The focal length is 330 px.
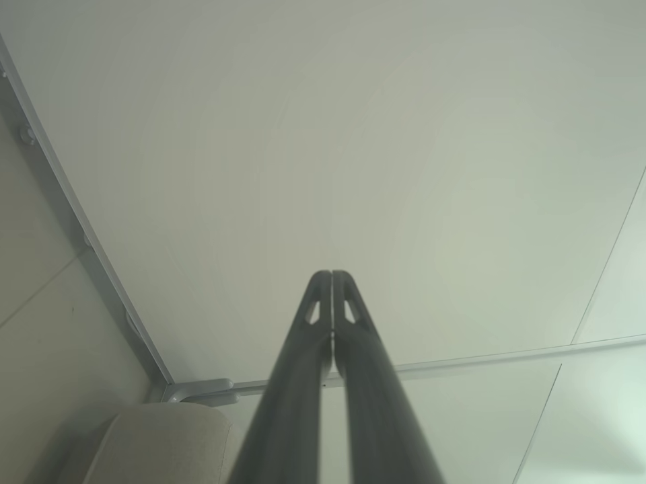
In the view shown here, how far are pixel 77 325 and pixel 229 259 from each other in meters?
0.359

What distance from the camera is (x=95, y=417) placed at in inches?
28.30

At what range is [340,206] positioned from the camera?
68.0cm

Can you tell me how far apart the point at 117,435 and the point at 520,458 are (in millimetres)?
1443

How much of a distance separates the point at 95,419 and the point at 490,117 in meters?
1.041

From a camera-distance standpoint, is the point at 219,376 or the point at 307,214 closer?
the point at 307,214

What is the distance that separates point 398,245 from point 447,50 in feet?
1.251

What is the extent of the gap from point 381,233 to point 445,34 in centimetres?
37.7

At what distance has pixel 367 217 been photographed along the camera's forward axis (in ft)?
2.286

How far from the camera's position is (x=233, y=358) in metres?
0.901

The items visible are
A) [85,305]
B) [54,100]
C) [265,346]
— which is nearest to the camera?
[54,100]

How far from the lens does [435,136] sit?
0.614m

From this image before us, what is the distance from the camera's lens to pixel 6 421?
519 millimetres

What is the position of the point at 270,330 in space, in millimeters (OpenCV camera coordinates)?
(-134, 232, 854)

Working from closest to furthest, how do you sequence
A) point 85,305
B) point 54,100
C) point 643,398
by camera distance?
point 54,100, point 85,305, point 643,398

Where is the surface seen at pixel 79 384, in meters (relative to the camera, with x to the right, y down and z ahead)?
(-0.522, 0.307, 0.693)

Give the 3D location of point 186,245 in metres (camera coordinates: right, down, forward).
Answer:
(-0.291, 0.009, 0.716)

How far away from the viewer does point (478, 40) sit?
53.7cm

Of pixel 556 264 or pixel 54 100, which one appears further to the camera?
pixel 556 264

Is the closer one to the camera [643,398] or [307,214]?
[307,214]

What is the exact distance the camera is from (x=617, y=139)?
61.2 centimetres

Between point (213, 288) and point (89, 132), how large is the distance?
1.278 ft

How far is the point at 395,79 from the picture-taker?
1.853ft
